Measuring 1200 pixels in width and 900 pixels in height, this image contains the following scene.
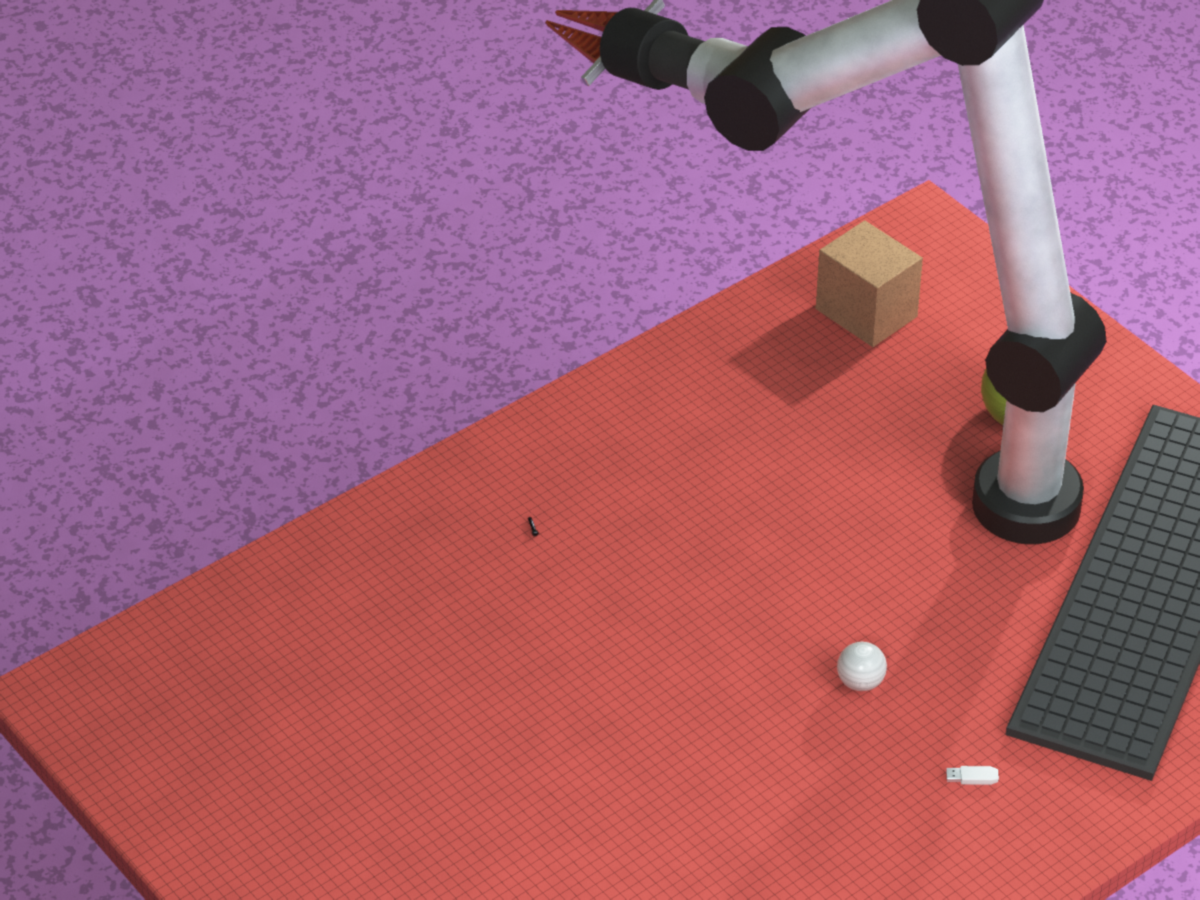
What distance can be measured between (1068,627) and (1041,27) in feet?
5.990

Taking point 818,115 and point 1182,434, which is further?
point 818,115

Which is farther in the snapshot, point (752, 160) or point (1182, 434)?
point (752, 160)

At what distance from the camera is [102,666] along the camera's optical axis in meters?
2.956

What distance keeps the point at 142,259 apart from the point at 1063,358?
1691mm

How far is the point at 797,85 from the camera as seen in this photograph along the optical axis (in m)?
2.834

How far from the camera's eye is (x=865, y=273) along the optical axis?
10.526ft

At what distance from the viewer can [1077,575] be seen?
301.5 cm

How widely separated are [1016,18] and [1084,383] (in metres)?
0.570

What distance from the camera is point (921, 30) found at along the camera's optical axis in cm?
276.0

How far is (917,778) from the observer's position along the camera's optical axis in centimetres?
286.6

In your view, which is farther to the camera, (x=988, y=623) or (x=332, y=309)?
(x=332, y=309)

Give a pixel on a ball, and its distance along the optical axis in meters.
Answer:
[861, 666], 2.906 meters

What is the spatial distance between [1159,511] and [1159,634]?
0.155 m

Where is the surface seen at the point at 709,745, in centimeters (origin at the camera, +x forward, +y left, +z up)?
(289.2, -9.3, -25.2)

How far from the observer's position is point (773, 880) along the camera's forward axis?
278.8 cm

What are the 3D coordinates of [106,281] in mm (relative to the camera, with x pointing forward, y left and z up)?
(4255, 619, 211)

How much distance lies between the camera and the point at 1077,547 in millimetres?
3059

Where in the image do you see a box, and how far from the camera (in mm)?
(868,283), 3201 mm
